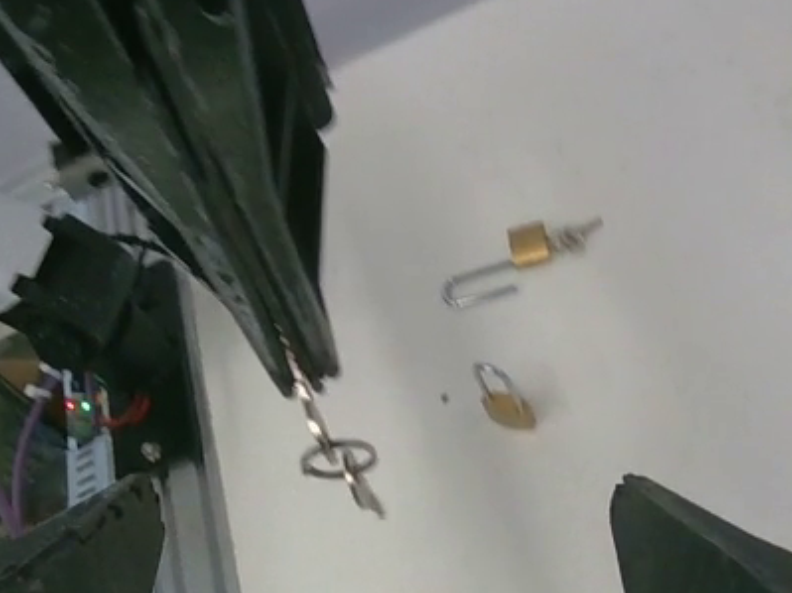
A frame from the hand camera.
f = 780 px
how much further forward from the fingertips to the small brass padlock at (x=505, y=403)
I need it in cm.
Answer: The small brass padlock at (x=505, y=403) is 22.2 cm ahead.
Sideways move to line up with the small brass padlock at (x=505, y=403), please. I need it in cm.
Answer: 6.8 cm right, roughly.
